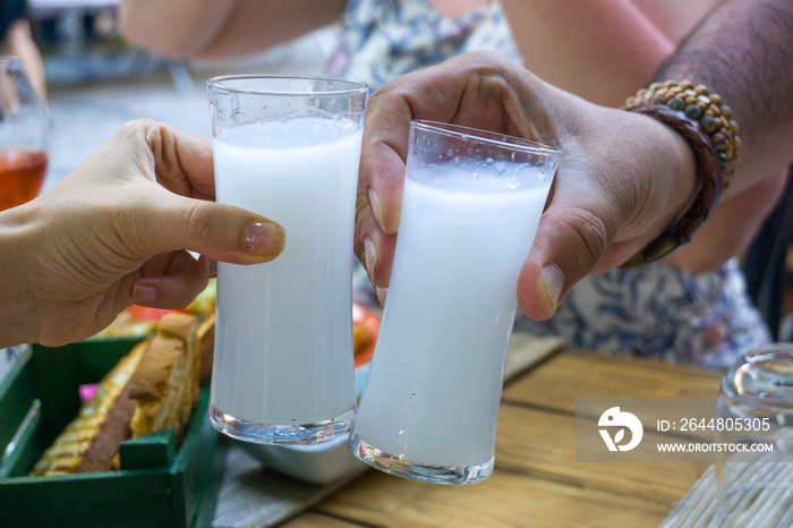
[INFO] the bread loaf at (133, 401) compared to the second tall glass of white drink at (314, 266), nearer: second tall glass of white drink
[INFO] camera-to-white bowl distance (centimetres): 55.6
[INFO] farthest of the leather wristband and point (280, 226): leather wristband
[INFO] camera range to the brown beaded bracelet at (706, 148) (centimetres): 57.0
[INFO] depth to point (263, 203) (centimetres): 46.1
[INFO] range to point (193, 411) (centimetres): 56.5
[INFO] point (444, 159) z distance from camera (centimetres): 46.4
